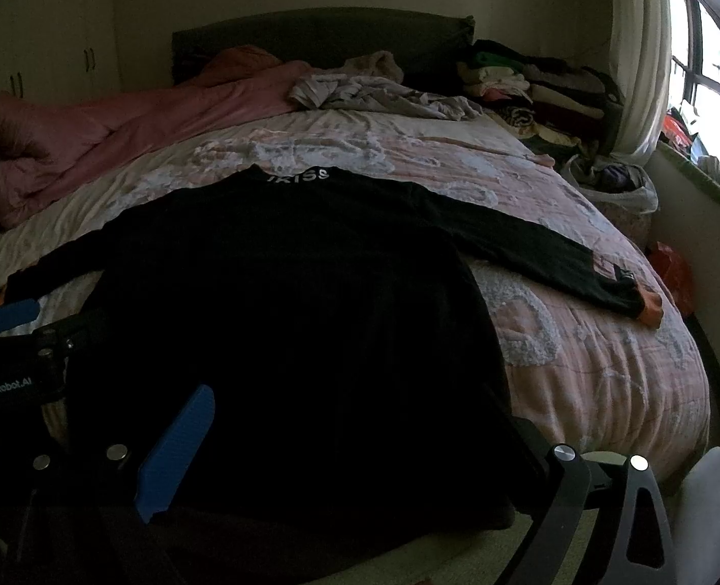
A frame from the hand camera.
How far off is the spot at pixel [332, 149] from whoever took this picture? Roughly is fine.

The depth is 59 cm.

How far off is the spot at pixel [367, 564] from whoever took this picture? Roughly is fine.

The depth is 13 cm.

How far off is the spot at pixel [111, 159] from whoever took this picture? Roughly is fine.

The depth is 66 cm.

